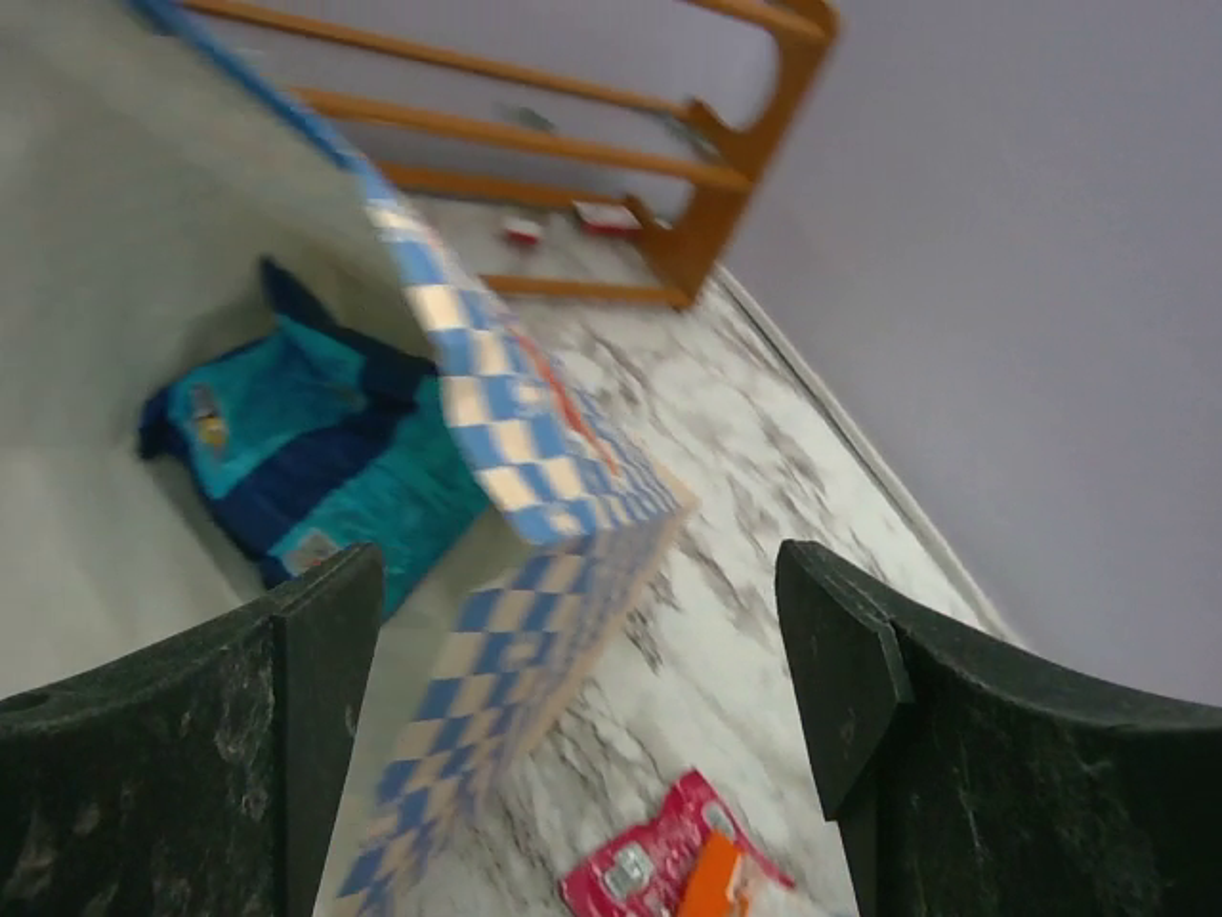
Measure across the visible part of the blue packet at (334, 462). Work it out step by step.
True size ≈ 16.8 cm
Edges: (214, 360), (442, 554)
Size in pixels = √((442 − 214)² + (554 − 360)²) = 299 px
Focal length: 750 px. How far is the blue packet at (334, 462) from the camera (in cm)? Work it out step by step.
Distance from the camera = focal length × true size ÷ size in pixels = 750 × 16.8 ÷ 299 = 42.1 cm
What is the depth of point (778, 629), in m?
0.547
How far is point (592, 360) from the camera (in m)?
0.688
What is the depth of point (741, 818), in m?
0.437
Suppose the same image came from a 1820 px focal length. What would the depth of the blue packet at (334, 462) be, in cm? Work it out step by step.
Distance from the camera = focal length × true size ÷ size in pixels = 1820 × 16.8 ÷ 299 = 102.3 cm
